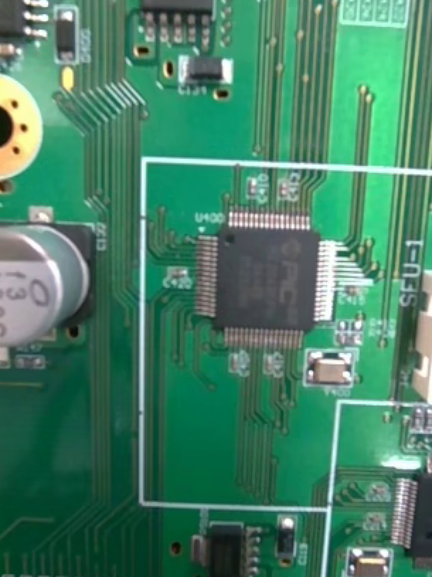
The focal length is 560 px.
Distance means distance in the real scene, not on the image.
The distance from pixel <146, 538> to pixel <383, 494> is 2.6 cm.
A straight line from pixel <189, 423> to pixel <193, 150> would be 2.7 cm long.
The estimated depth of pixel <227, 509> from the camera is 5.9 cm.
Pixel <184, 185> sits 5.4 cm from the camera.
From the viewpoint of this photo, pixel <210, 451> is 5.8 cm away.
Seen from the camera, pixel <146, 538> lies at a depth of 6.0 cm.
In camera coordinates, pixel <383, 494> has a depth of 5.8 cm.
